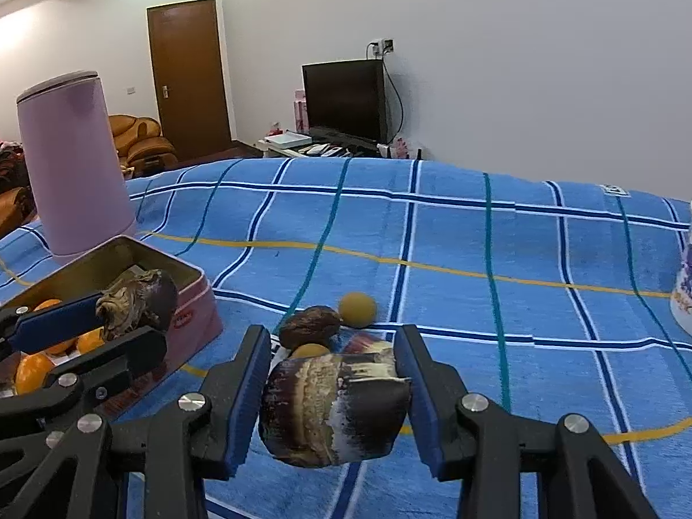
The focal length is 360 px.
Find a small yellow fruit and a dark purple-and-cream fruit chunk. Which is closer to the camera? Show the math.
Small yellow fruit: at (358, 308), depth ≈ 24.2 cm
Dark purple-and-cream fruit chunk: at (335, 414), depth ≈ 9.1 cm
Comparison: 9.1 < 24.2
Answer: dark purple-and-cream fruit chunk
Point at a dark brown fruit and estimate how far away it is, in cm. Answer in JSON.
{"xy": [309, 327], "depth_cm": 21.0}
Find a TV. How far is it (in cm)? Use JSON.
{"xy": [346, 100], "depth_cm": 186.7}
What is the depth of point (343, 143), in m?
2.015
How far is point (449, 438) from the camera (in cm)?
6.7
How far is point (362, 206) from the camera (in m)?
0.357
